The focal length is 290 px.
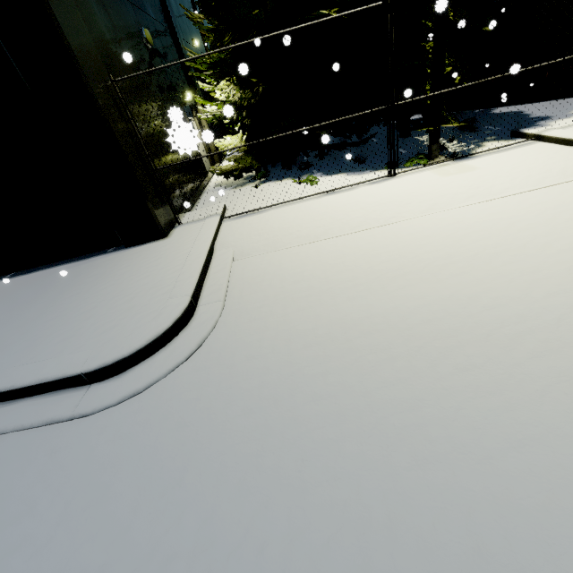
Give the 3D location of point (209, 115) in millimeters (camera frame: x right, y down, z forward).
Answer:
(-2586, -5793, 9680)

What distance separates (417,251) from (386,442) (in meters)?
2.82

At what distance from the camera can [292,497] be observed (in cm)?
199

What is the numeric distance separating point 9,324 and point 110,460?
3.65 m

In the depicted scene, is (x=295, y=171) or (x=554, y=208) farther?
(x=295, y=171)

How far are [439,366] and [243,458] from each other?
6.04ft

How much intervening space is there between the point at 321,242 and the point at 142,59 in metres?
7.58

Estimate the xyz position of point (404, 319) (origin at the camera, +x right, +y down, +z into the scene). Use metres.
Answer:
(1.28, 0.35, 3.11)

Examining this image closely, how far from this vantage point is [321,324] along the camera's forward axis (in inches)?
131

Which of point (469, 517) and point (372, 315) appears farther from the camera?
point (372, 315)

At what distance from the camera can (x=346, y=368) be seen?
9.04 feet

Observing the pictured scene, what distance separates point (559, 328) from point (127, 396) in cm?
426

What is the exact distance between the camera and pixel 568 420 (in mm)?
1993

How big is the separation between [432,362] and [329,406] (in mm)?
1025

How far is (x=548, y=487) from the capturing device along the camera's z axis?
1.73m

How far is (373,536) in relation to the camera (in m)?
1.73

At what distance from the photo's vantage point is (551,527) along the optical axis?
5.23 feet

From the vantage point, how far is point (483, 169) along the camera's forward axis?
577cm

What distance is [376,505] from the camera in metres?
1.85

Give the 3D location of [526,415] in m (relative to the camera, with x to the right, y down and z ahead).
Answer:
(1.74, 0.94, 2.07)

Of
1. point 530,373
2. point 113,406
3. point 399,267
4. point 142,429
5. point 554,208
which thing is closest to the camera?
point 530,373

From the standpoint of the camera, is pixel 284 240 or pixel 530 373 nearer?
pixel 530 373

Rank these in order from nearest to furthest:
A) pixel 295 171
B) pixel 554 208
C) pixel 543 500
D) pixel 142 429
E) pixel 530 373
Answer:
pixel 543 500
pixel 530 373
pixel 142 429
pixel 554 208
pixel 295 171
